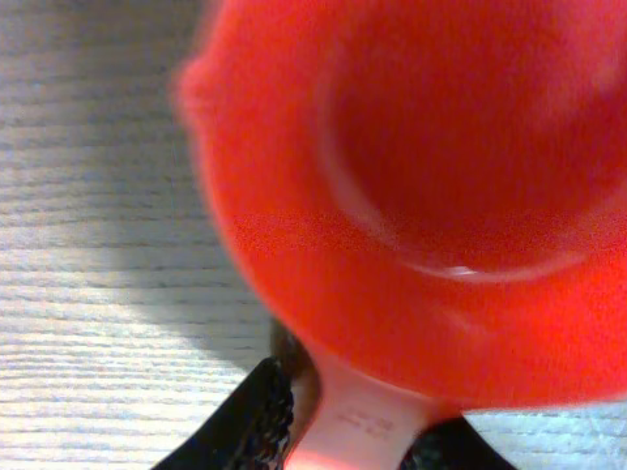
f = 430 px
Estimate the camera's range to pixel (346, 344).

85 millimetres.

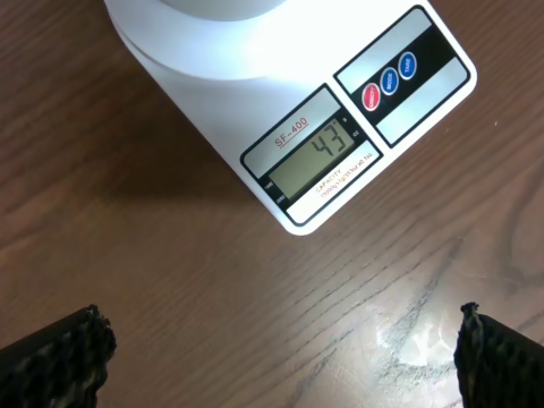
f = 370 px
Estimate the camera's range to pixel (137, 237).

236 millimetres.

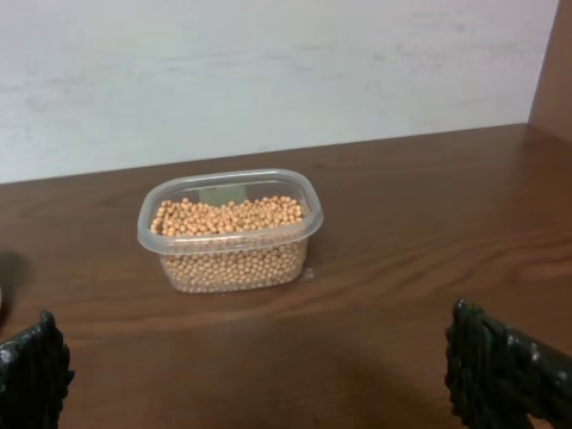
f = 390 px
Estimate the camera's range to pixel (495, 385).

82 millimetres.

